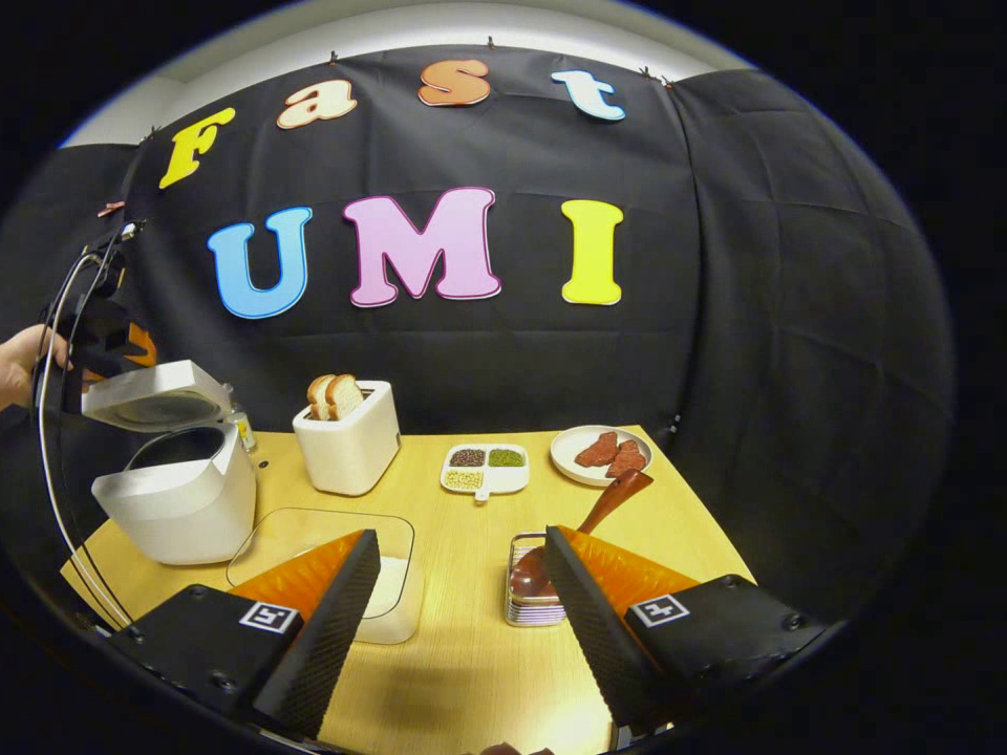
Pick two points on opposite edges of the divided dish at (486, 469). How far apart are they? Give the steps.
Real size ≈ 16.1 cm
Opposite edges: (441, 473), (529, 473)
Size in the image = 529 - 441 = 88 px
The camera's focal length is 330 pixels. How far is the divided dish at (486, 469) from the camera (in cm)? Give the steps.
Depth = focal length × real size / size in the image = 330 × 16.1 / 88 = 60.4 cm
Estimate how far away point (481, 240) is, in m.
0.72
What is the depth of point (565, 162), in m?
0.65
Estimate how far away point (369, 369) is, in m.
0.81
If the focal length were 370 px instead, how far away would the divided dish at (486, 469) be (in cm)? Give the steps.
Depth = focal length × real size / size in the image = 370 × 16.1 / 88 = 67.7 cm
